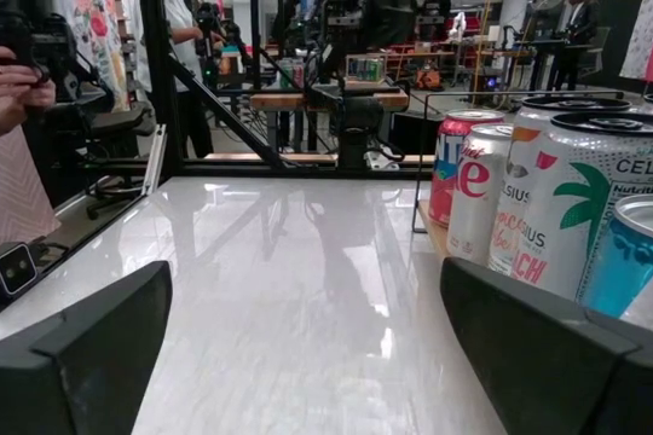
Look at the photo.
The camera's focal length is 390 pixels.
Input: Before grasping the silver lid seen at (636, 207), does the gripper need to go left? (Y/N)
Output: N
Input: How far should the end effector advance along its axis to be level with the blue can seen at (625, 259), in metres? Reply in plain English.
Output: Along the gripper's pointing direction, the blue can seen at (625, 259) lies ahead of the fingertips by 0.028 m.
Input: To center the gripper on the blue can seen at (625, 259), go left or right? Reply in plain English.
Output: Measured against the claw, the blue can seen at (625, 259) lies right.
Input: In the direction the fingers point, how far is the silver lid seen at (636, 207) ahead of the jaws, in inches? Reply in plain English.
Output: The fingertips would come level with the silver lid seen at (636, 207) after a forward move of 1.8 in.
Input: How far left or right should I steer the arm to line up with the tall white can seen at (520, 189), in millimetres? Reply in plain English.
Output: The left/right gap between the gripper fingers and the tall white can seen at (520, 189) measures 153 mm right.
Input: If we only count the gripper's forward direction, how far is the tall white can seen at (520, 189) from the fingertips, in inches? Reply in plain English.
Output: To be level with the tall white can seen at (520, 189), the gripper must still advance 5.8 in.
